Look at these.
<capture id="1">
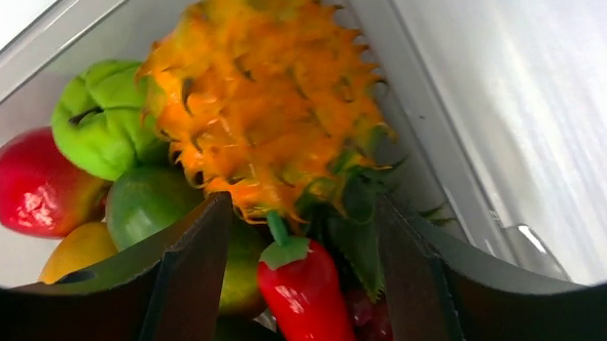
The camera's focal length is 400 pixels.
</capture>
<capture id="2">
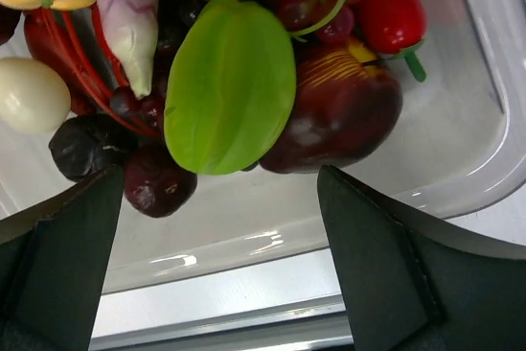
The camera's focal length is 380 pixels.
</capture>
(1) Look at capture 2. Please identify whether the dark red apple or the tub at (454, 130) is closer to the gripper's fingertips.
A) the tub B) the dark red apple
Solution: B
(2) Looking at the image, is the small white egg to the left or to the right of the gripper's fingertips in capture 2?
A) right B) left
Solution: B
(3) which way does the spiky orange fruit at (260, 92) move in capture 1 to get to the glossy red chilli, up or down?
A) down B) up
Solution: A
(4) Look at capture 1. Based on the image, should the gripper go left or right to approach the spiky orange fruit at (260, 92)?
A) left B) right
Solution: A
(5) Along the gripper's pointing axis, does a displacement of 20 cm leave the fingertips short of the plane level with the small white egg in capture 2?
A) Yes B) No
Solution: B
